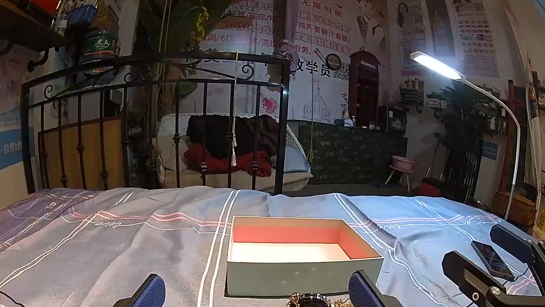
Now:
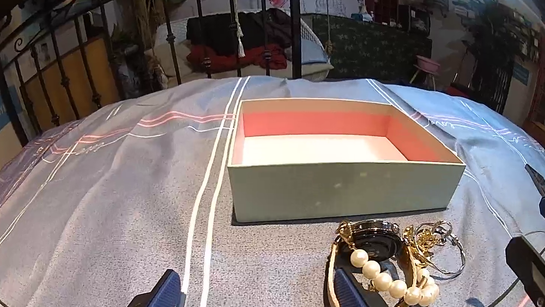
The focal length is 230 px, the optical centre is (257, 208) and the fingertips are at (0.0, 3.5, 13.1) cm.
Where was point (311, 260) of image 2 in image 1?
out of view
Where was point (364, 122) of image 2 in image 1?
[322, 234]
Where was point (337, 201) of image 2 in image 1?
[291, 285]
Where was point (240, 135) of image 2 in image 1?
[230, 241]
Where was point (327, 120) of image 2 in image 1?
[293, 233]
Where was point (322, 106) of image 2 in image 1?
[288, 224]
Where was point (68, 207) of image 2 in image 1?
[98, 266]
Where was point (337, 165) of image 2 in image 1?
[297, 264]
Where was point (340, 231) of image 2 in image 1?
[290, 301]
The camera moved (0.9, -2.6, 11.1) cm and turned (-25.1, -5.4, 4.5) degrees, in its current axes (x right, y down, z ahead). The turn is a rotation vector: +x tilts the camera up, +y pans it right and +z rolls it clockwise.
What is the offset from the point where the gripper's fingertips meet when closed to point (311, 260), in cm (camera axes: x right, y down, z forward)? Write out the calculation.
In image 1: out of view, so can't triangulate
Depth ≈ 14.2 cm
Right of the camera ≈ 3.4 cm
Down from the camera ≈ 3.4 cm
From the fingertips = (right, down, depth) − fingertips = (3.4, 3.4, 14.2) − (0.0, 3.5, 13.1) = (3.4, -0.1, 1.1) cm
Between the fingers? maybe
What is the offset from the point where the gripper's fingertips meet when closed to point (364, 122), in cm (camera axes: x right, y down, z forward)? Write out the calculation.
In image 1: (322, 234)
Lens distortion: too large to triangulate
Depth ≈ 25.9 cm
Right of the camera ≈ 13.8 cm
Down from the camera ≈ -11.0 cm
From the fingertips = (right, down, depth) − fingertips = (13.8, -11.0, 25.9) − (0.0, 3.5, 13.1) = (13.8, -14.5, 12.8) cm
Between the fingers? no
